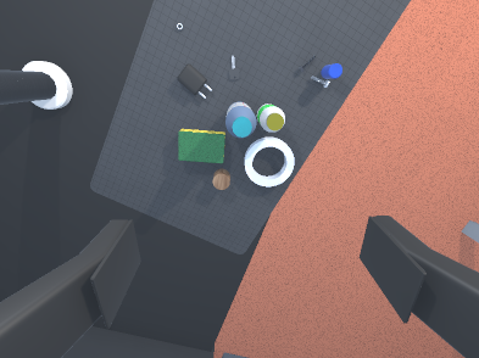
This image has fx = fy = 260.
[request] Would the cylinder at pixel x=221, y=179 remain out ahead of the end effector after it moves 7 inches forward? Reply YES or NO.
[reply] YES
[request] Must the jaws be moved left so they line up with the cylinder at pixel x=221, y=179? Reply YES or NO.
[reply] YES
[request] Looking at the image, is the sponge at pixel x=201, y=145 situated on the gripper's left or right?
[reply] It's left for the sponge at pixel x=201, y=145.
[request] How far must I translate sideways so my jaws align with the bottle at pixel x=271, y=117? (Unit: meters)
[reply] Looks like 0.061 meters to the right.
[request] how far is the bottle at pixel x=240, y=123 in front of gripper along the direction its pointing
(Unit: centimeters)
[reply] Close to 29.6 centimeters.
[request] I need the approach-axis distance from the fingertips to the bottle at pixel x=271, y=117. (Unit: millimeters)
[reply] Close to 359 millimeters.
